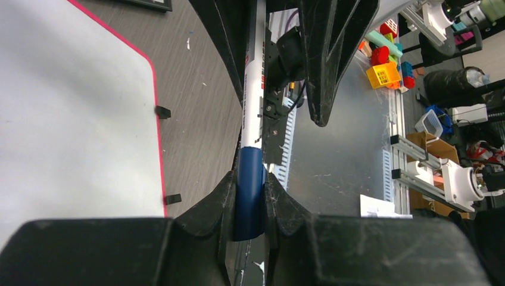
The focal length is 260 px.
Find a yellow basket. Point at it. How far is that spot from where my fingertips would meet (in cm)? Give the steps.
Where the fingertips would meet: at (248, 175), depth ≈ 14.9 cm
Yellow basket: at (383, 74), depth ≈ 83.2 cm
Ahead = object depth − fingertip depth = 83.2 − 14.9 = 68.3 cm
Right of the fingertips ≈ 42.9 cm
Down from the fingertips ≈ -24.5 cm
Straight-line distance = √(ahead² + right² + down²) = √(68.3² + 42.9² + (-24.5)²) = 84.3 cm
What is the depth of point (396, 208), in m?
0.733
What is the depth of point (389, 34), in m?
0.915
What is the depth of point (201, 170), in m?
0.461
